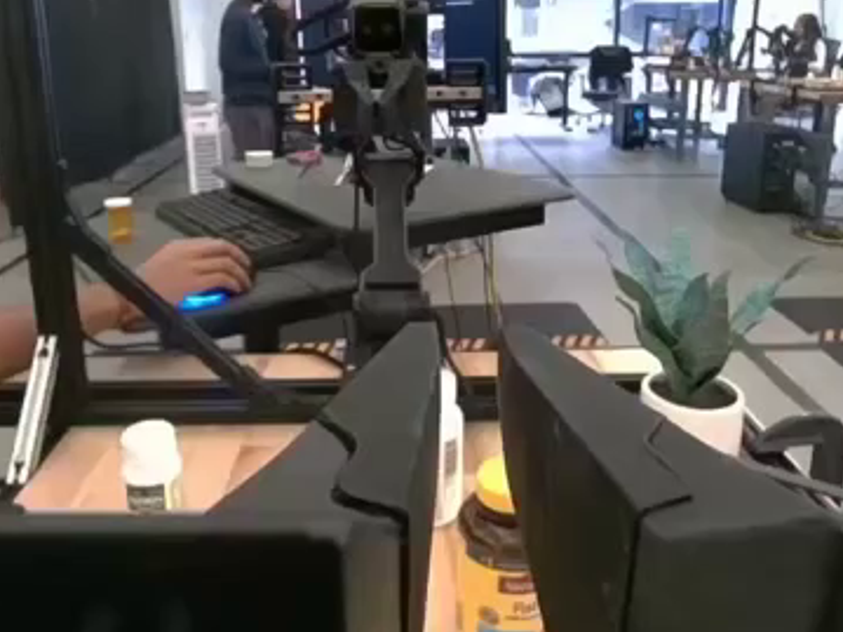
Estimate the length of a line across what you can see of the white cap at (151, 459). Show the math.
Real span: about 5.2 cm
Endpoints: (148, 421), (153, 484)
Apparent span = sqrt((153 - 148)^2 + (484 - 421)^2) = 63 px
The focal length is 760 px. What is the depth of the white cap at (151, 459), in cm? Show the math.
Distance from the camera = focal length * real span / apparent span = 760 * 5.2 / 63 = 62.7 cm
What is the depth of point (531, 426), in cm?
8.6
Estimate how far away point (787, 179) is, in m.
4.751
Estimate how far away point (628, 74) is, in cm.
555.7
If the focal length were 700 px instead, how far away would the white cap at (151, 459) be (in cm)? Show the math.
Distance from the camera = focal length * real span / apparent span = 700 * 5.2 / 63 = 57.8 cm
